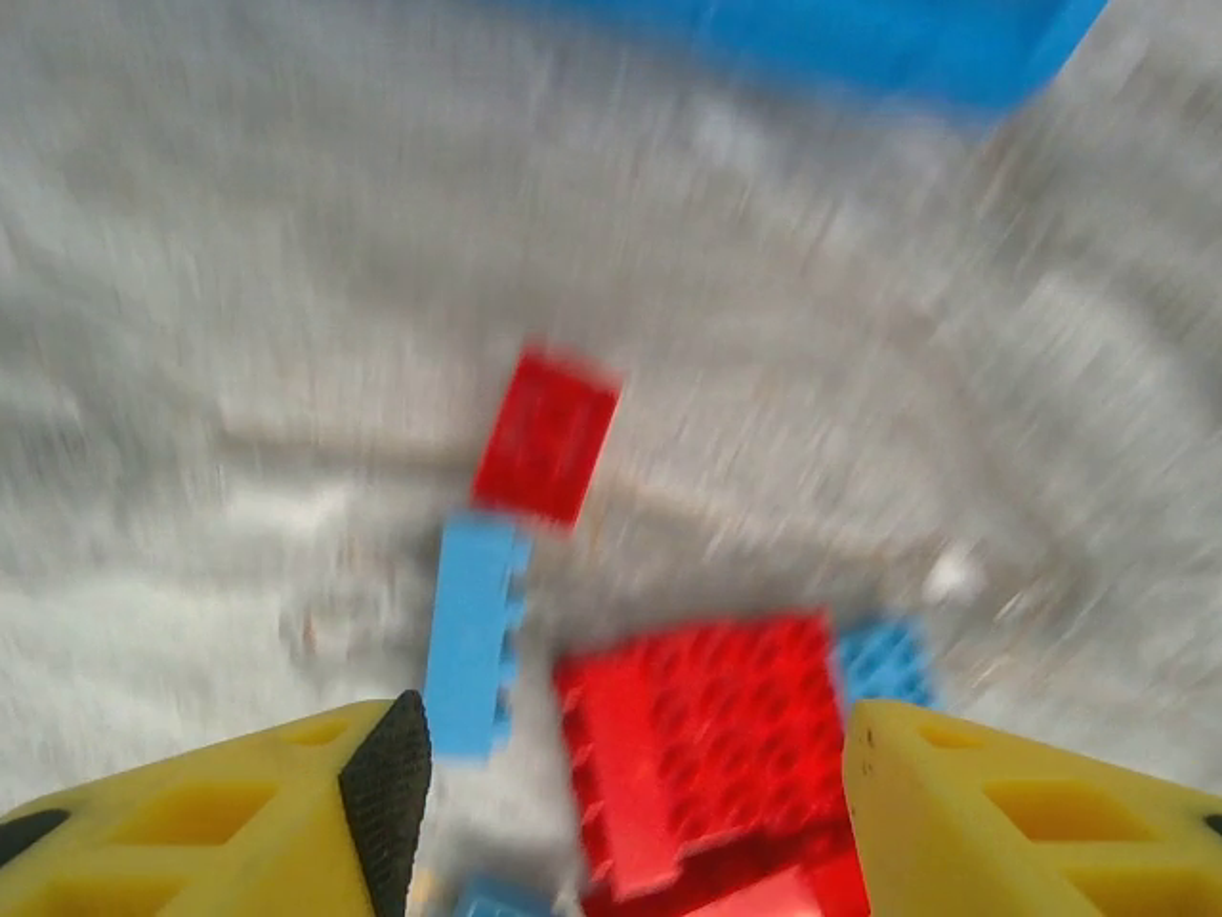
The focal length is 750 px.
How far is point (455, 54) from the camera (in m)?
0.249
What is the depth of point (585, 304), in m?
0.251
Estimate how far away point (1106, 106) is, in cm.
31.1
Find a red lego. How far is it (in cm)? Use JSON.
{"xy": [701, 726], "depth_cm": 22.0}
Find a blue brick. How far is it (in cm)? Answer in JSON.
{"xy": [485, 553], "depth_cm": 20.4}
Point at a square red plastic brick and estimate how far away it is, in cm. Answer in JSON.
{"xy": [558, 409], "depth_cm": 22.1}
